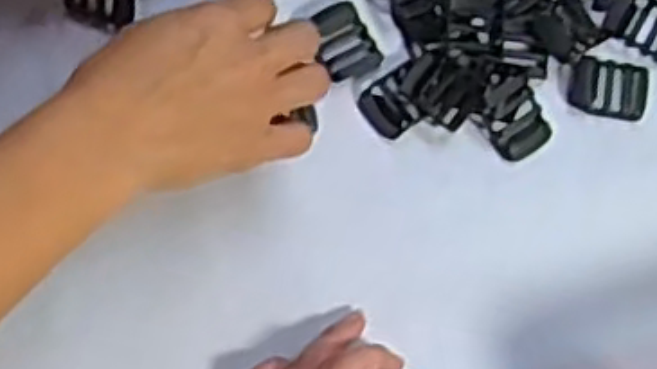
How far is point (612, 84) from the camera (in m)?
0.54
